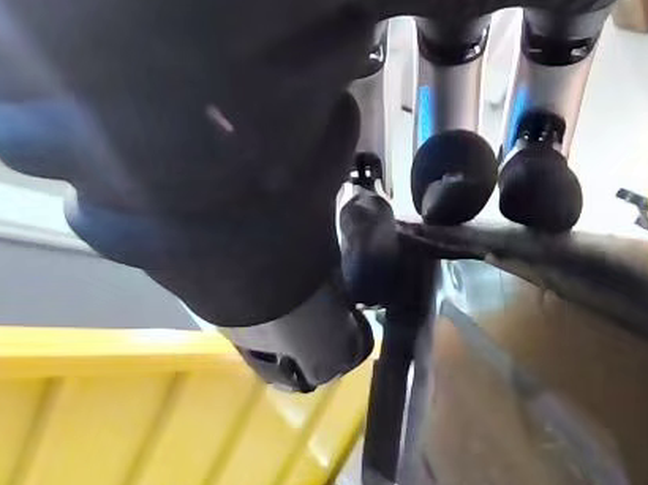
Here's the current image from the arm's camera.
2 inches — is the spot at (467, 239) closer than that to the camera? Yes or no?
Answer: No.
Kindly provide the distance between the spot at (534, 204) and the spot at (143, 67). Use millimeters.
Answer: 100 millimeters.
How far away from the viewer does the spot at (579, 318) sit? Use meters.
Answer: 0.076 meters.
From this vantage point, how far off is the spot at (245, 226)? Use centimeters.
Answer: 5.8 centimeters.
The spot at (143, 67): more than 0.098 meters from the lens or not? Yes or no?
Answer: No.
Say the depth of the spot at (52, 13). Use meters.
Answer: 0.042 meters.
